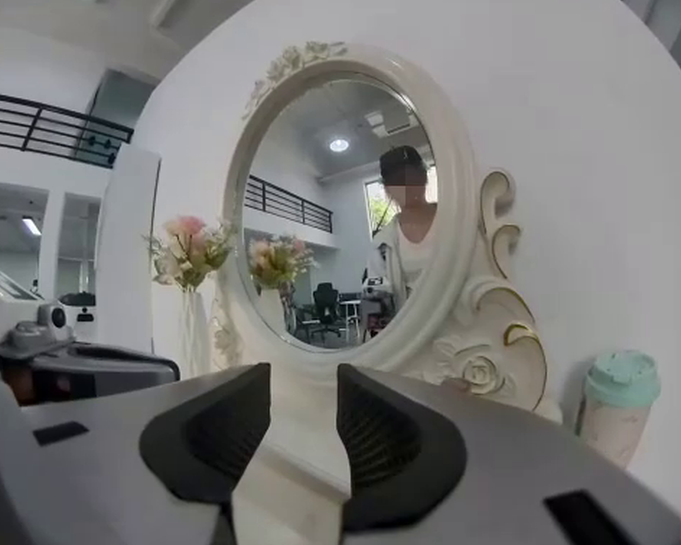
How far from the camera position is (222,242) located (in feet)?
1.234

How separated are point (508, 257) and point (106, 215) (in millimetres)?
1442

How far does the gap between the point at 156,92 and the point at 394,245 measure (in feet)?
10.421

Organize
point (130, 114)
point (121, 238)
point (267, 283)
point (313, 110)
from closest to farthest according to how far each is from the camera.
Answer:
point (313, 110) → point (267, 283) → point (121, 238) → point (130, 114)

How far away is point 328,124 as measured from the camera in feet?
1.317

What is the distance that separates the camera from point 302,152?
1.453 ft

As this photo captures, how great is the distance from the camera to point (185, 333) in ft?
1.133

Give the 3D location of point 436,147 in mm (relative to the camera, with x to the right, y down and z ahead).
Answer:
(126, -156, 250)

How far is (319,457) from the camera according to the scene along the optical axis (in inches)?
10.94

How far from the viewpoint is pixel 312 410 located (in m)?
0.342

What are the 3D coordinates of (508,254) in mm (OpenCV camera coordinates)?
(193, -19, 225)

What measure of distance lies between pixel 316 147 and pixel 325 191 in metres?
0.103

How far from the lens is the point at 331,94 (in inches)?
15.14

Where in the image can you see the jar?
(618, 404)

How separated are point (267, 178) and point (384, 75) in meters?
0.342

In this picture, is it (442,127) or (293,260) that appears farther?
(293,260)

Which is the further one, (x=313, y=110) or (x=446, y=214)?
(x=313, y=110)

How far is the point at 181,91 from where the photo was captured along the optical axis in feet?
3.102
